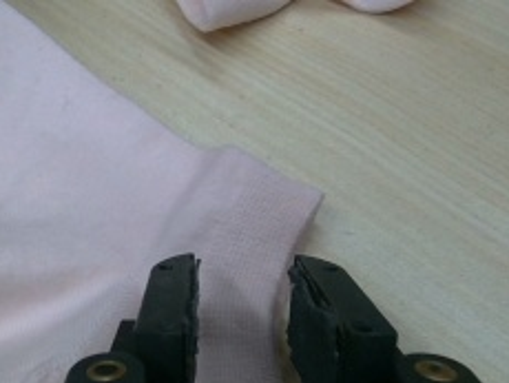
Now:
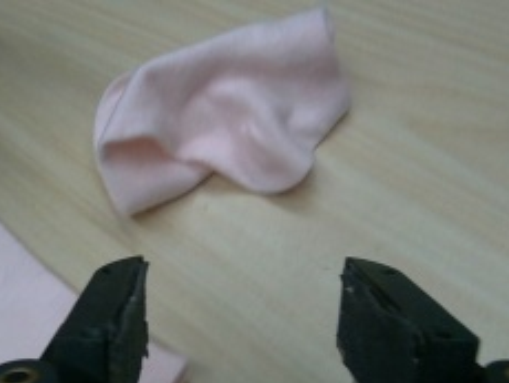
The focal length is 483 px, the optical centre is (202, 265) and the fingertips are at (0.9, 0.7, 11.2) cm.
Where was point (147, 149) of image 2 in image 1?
out of view
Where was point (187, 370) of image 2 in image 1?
[319, 207]
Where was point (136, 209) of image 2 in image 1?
[222, 20]
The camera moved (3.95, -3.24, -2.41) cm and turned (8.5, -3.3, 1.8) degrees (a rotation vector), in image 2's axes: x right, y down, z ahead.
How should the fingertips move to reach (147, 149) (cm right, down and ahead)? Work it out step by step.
Match in image 1: out of view, so can't triangulate
Estimated depth ≈ 17.5 cm
Right of the camera = (x - centre x) * depth / focal length = (147 - 202) * 17.5 / 483 = -2.0 cm
Down from the camera = (y - centre y) * depth / focal length = (149 - 265) * 17.5 / 483 = -4.2 cm
From the fingertips = (right, down, depth) - fingertips = (-2.0, -4.2, 17.5) - (0.9, 0.7, 11.2) = (-2.9, -4.9, 6.3) cm
Is that point where the fingertips would close? no
